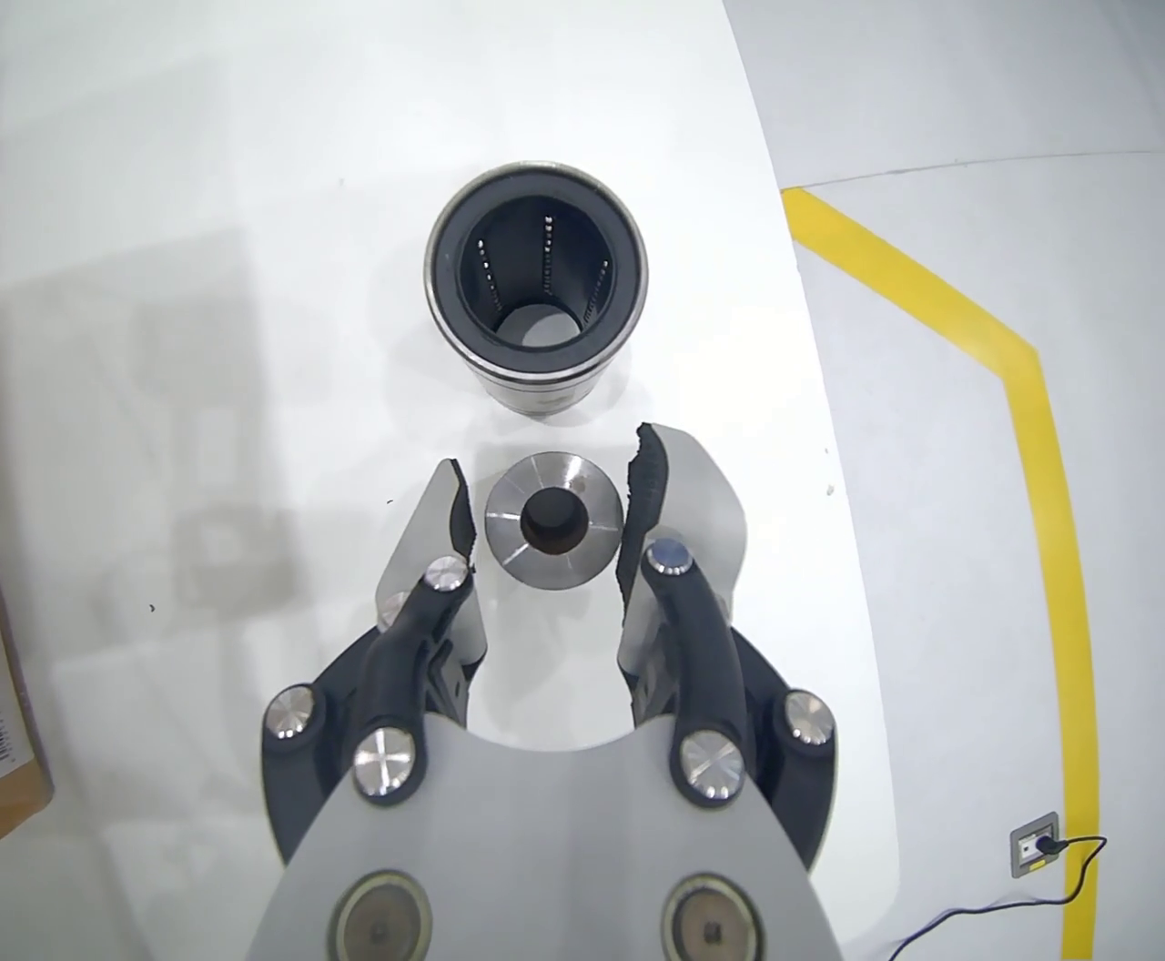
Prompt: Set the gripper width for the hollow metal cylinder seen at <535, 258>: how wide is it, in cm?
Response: Around 5.1 centimeters.

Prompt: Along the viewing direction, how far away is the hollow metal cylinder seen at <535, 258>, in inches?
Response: Around 5.0 inches.

